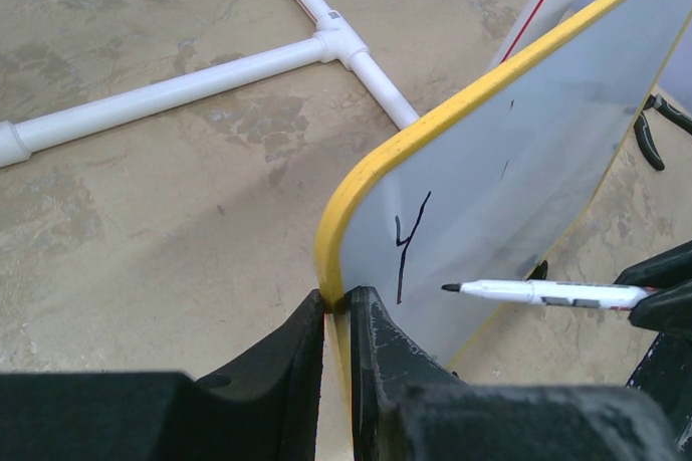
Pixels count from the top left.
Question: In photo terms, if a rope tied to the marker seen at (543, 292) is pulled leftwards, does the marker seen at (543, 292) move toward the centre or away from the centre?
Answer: Toward the centre.

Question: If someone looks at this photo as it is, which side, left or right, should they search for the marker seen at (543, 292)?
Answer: Right.

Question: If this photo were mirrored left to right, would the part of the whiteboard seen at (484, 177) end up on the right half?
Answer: No.

